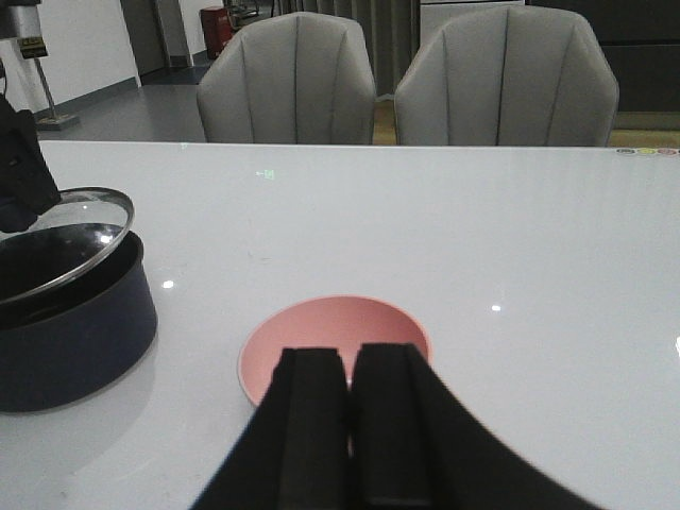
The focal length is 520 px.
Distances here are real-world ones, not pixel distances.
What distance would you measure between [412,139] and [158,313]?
837 millimetres

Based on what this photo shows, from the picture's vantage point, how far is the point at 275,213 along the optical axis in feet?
2.341

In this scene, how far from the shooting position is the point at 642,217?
24.57 inches

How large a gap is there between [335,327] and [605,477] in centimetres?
21.1

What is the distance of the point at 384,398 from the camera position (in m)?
0.097

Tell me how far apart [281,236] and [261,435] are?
574 mm

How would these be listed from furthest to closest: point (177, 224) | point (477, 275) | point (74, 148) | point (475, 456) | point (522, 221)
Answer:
point (74, 148)
point (177, 224)
point (522, 221)
point (477, 275)
point (475, 456)

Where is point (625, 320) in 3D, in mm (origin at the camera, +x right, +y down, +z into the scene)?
(255, 69, 467)

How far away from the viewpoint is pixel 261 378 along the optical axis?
37.7cm

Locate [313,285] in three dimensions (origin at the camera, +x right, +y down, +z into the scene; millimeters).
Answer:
(-25, 45, 552)

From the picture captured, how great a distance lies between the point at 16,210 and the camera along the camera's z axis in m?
0.410

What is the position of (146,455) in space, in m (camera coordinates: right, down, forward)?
(-0.137, 0.152, 0.377)

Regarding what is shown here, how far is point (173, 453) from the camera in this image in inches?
14.82

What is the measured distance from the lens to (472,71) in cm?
122.2

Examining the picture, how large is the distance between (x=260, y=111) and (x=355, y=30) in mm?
318

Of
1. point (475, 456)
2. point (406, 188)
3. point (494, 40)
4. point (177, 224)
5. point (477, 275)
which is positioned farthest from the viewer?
point (494, 40)

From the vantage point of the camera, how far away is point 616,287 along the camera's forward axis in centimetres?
51.0

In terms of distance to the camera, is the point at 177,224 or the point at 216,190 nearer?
the point at 177,224

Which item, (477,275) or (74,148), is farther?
(74,148)

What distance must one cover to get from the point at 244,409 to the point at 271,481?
35.2cm

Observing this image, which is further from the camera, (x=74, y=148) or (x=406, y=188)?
(x=74, y=148)

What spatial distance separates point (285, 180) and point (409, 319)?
0.458 metres

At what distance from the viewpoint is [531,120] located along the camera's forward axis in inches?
47.41
